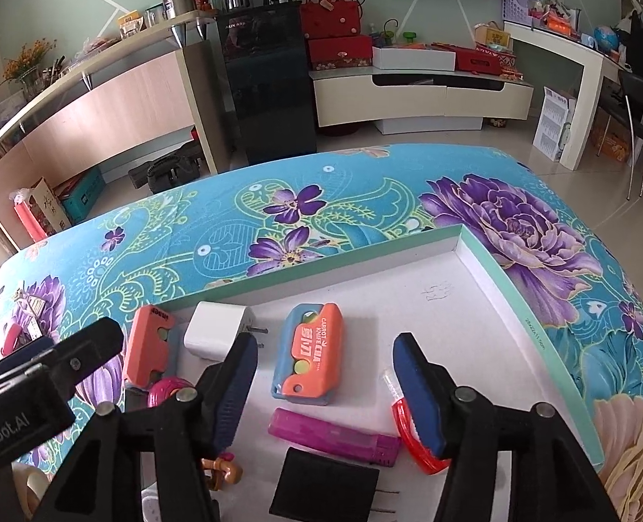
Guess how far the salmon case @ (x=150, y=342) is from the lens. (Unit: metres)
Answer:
Looking through the camera, the salmon case @ (x=150, y=342) is about 0.183 m away.
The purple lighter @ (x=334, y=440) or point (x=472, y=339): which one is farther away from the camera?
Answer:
Seen from the camera, of the purple lighter @ (x=334, y=440) and point (x=472, y=339) the further one is point (x=472, y=339).
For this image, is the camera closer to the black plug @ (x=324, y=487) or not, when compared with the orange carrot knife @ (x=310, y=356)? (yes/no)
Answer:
yes
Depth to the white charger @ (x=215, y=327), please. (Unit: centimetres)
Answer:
The z-distance from the camera to the white charger @ (x=215, y=327) is 19.5 cm.
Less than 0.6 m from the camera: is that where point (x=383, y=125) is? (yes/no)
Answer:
no
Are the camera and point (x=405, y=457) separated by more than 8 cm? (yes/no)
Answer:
yes
